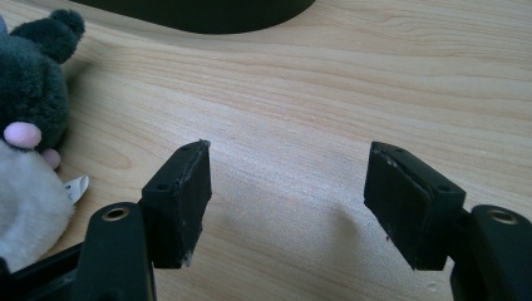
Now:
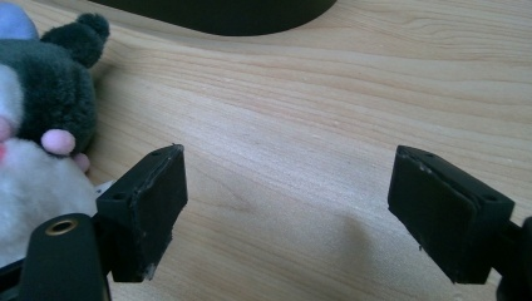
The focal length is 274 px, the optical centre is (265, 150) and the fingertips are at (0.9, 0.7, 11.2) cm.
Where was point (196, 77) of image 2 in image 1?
[173, 74]
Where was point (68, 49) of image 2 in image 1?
[37, 43]
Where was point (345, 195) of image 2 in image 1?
[321, 188]
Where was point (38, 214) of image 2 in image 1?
out of view
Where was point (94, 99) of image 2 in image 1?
[65, 94]
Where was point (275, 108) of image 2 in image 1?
[252, 103]
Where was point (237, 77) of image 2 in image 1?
[215, 73]
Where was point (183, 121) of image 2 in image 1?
[159, 117]
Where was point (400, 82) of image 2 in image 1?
[377, 77]
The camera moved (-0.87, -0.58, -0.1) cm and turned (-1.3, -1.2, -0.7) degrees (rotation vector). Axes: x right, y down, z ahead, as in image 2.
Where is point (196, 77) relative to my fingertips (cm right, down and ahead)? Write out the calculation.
Match in image 1: (173, 74)
Lens distortion: small
With the camera's turn undone = (173, 74) rotated by (1.3, 1.2, 0.7) degrees = (180, 67)
Shift in x = 180 - 196 = -16 px
Pixels from centre = 180 - 265 = -85 px
Depth = (focal length * move right - pixels from centre * move ahead) / shift = (274 * (-0.87) - (-85) * (-0.1)) / (-16) = (-238.38 - 8.5) / (-16) = -246.88 / (-16) = 15.4 cm
Right of the camera = (x - centre x) * depth / focal length = (196 - 265) * 15.4 / 274 = -3.9 cm
Down from the camera = (y - centre y) * depth / focal length = (77 - 150) * 15.4 / 274 = -4.1 cm
From the fingertips = (right, down, depth) - fingertips = (-3.9, -4.1, 15.4) - (0.9, 0.7, 11.2) = (-4.8, -4.8, 4.2) cm
If I closed now, would that point be between the fingertips? no
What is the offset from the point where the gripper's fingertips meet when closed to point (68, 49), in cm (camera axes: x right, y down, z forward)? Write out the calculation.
Match in image 1: (37, 43)
Lens distortion: small
With the camera's turn undone = (37, 43) rotated by (1.3, 1.2, 0.7) degrees = (46, 35)
Shift in x = 46 - 68 = -22 px
Pixels from centre = 46 - 265 = -219 px
Depth = (focal length * move right - pixels from centre * move ahead) / shift = (274 * (-0.87) - (-219) * (-0.1)) / (-22) = (-238.38 - 21.9) / (-22) = -260.28 / (-22) = 11.8 cm
Right of the camera = (x - centre x) * depth / focal length = (68 - 265) * 11.8 / 274 = -8.5 cm
Down from the camera = (y - centre y) * depth / focal length = (49 - 150) * 11.8 / 274 = -4.3 cm
From the fingertips = (right, down, depth) - fingertips = (-8.5, -4.3, 11.8) - (0.9, 0.7, 11.2) = (-9.4, -5.0, 0.6) cm
If I closed now, would that point be between the fingertips? no
